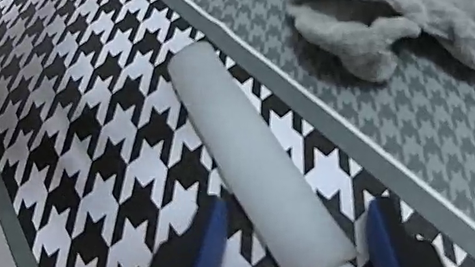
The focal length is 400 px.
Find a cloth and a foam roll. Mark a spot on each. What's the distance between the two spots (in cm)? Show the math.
Cloth: at (358, 13), depth ≈ 17.9 cm
Foam roll: at (300, 234), depth ≈ 11.7 cm
Gap in the image plane ≈ 8.5 cm
Depth gap = 17.9 - 11.7 = 6.2 cm
Total distance = sqrt(gap in the image plane^2 + depth gap^2) = sqrt(8.5^2 + 6.2^2) = 10.5 cm
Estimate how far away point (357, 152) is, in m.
0.145
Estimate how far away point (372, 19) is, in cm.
17.5
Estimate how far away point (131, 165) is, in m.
0.142
